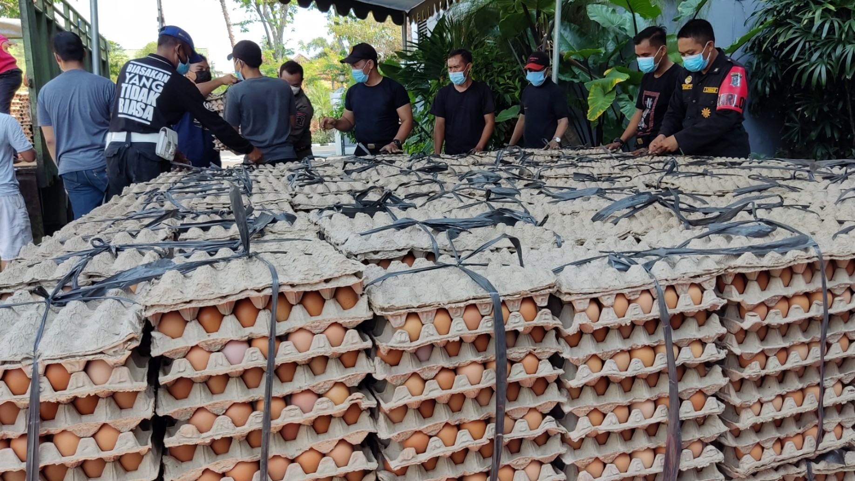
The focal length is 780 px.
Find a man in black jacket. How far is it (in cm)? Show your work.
Pixel: (157, 110)
Endpoints: (109, 197), (192, 40)
Apparent size = √((192 - 109)² + (197 - 40)²) = 178 px
True size ≈ 91.9 cm
Depth = focal length × true size / apparent size = 780 × 91.9 / 178 = 402.7 cm
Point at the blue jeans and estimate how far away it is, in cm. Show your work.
Pixel: (85, 190)
Endpoints: (74, 218), (97, 168)
Apparent size = √((97 - 74)² + (218 - 168)²) = 55 px
True size ≈ 31.4 cm
Depth = focal length × true size / apparent size = 780 × 31.4 / 55 = 445.3 cm
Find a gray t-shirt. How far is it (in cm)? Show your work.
Pixel: (78, 118)
Endpoints: (75, 69), (79, 170)
Apparent size = √((79 - 75)² + (170 - 69)²) = 101 px
True size ≈ 56.9 cm
Depth = focal length × true size / apparent size = 780 × 56.9 / 101 = 439.4 cm
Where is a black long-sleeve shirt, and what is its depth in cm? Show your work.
Pixel: (164, 102)
Endpoints: (116, 81), (251, 145)
Apparent size = √((251 - 116)² + (145 - 81)²) = 149 px
True size ≈ 76.3 cm
Depth = focal length × true size / apparent size = 780 × 76.3 / 149 = 399.4 cm
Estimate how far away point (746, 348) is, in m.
2.301
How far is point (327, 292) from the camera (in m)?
2.057
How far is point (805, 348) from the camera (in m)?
2.373
